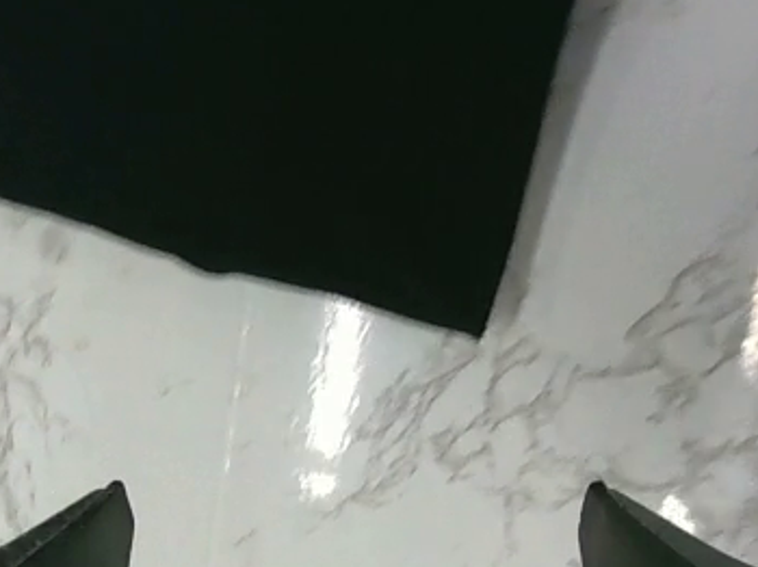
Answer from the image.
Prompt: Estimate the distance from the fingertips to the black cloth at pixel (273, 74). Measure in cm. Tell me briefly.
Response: approx 16.2 centimetres

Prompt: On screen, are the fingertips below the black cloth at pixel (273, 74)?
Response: yes

